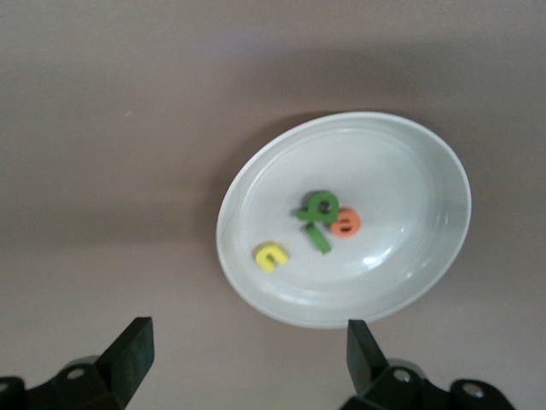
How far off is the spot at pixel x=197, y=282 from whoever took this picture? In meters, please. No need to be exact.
0.31m
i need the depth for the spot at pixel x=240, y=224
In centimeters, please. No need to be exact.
26cm
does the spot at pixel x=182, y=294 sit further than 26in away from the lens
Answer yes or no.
No
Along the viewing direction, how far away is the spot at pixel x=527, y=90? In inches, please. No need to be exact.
9in
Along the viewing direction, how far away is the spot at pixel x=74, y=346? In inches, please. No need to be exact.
13in
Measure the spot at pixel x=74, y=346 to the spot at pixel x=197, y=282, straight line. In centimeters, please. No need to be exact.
16cm
